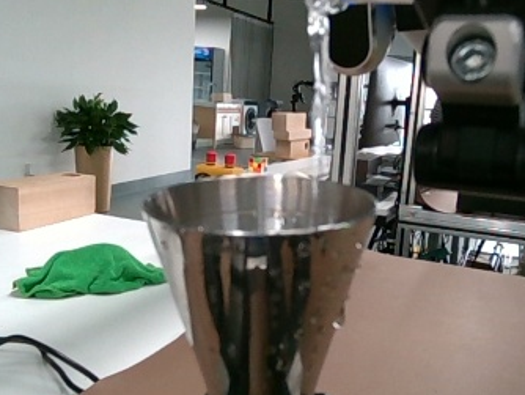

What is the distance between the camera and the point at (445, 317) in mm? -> approximately 886 millimeters
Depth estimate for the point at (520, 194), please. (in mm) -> approximately 188 millimeters
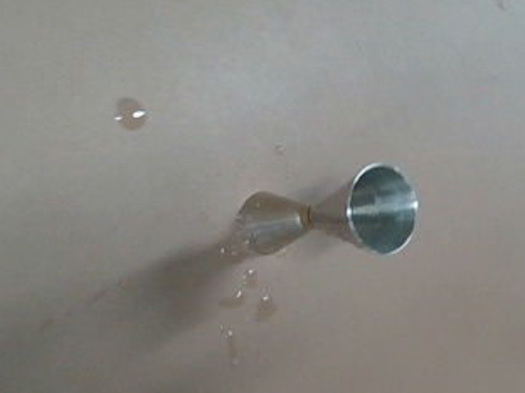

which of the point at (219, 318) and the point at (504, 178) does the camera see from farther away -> the point at (504, 178)
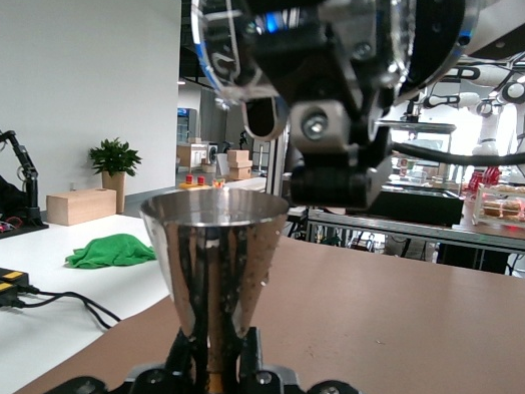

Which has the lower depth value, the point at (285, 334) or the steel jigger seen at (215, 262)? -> the steel jigger seen at (215, 262)
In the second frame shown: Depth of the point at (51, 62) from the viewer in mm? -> approximately 378 millimeters
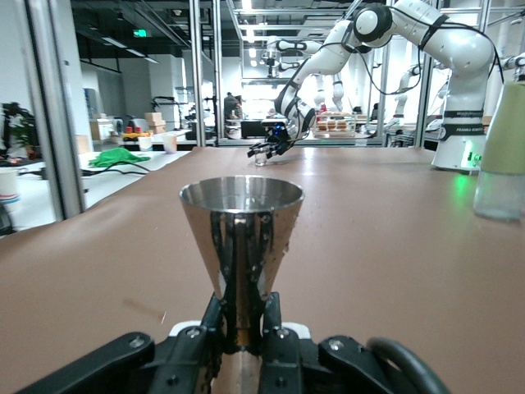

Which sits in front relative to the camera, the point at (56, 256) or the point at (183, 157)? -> the point at (56, 256)
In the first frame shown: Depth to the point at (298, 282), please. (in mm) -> approximately 108 millimeters
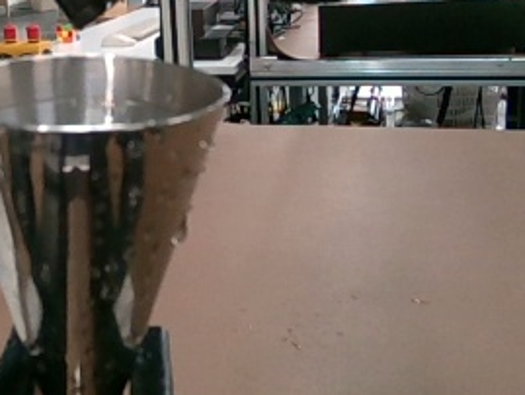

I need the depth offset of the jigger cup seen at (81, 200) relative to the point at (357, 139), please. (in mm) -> approximately -1054 millimeters
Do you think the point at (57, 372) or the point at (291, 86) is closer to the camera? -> the point at (57, 372)
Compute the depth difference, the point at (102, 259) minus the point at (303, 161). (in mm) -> approximately -961 millimeters
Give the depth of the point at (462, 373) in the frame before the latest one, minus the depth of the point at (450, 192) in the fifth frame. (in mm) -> -714 millimeters
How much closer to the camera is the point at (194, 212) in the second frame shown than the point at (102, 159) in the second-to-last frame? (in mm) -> 829 millimeters
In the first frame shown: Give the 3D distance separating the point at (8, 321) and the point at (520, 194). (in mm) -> approximately 763 millimeters
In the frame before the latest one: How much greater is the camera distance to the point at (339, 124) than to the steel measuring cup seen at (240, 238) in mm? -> approximately 2395 millimeters
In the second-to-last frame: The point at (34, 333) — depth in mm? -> approximately 283 millimeters
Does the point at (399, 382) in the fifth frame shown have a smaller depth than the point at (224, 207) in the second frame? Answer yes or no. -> no
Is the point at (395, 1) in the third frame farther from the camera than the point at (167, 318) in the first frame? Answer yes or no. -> no
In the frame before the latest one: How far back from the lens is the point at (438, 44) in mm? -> approximately 965 millimeters
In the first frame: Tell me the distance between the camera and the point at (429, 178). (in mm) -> approximately 199 millimeters
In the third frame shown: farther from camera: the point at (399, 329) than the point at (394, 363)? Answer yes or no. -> yes
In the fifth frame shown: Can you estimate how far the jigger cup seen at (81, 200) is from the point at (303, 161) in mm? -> approximately 972 millimeters
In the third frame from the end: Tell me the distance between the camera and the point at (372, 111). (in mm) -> approximately 168 millimeters
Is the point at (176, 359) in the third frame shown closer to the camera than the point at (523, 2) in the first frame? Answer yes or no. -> yes
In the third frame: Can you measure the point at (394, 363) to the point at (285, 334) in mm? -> approximately 170 millimeters
